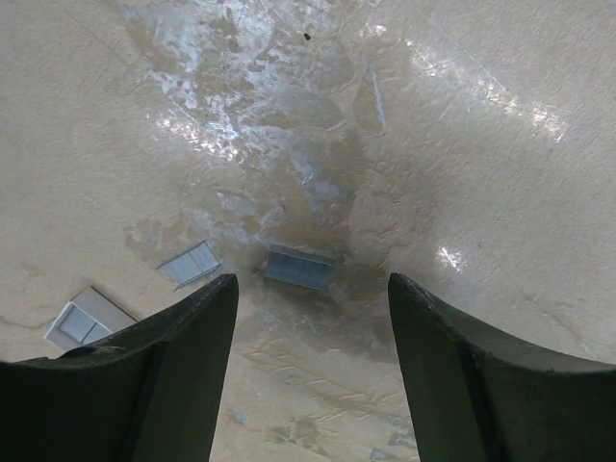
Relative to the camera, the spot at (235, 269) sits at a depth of 16.5 cm.
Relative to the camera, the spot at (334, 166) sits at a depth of 14.3 cm.
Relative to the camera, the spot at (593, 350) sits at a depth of 15.8 cm.
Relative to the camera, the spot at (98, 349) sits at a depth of 7.4 cm.
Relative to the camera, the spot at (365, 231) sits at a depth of 15.1 cm.
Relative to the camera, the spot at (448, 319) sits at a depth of 9.6 cm.
